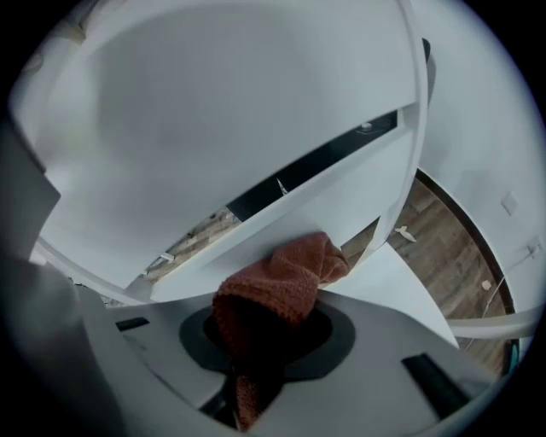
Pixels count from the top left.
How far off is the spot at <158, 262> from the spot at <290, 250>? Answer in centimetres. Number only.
224.9
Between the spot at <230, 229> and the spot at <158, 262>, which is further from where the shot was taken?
spot at <158, 262>
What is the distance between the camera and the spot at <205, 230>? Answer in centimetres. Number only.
130.8
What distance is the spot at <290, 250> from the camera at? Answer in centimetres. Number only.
10.3
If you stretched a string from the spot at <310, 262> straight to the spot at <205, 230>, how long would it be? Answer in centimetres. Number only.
143.9
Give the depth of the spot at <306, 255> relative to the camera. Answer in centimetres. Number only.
10.1
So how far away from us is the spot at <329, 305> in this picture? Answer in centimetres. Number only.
6.7
